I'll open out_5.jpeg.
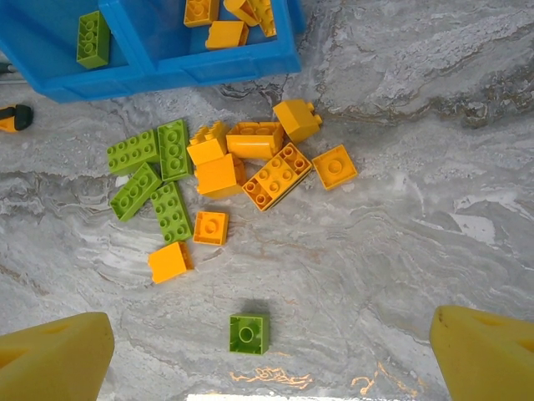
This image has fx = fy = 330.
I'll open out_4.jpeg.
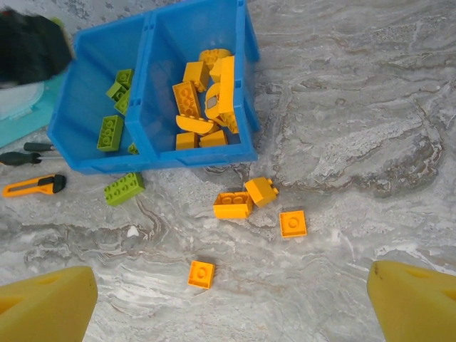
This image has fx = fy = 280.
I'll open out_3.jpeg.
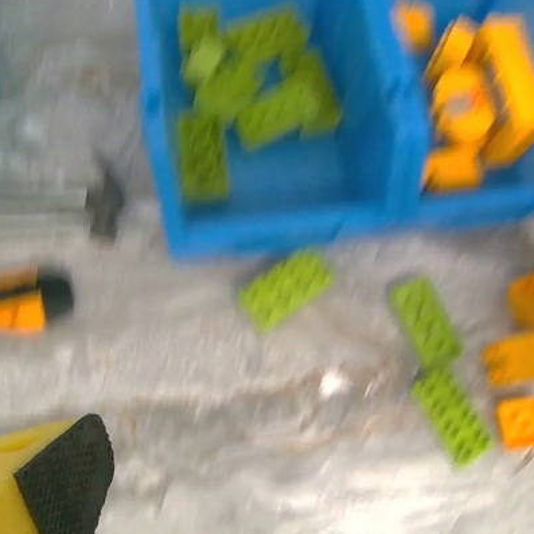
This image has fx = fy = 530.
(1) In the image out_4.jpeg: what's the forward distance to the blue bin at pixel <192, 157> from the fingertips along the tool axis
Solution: The along-axis distance from the fingertips to the blue bin at pixel <192, 157> works out to 0.295 m.
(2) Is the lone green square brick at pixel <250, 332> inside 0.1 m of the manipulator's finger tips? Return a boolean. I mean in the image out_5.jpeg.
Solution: false
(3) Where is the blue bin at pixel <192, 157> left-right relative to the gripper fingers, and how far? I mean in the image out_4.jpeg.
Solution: The lateral offset of the blue bin at pixel <192, 157> from the gripper fingertips is 0.051 m left.
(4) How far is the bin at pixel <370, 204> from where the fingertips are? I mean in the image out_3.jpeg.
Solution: The Euclidean distance from the gripper fingertips to the bin at pixel <370, 204> is 0.275 m.
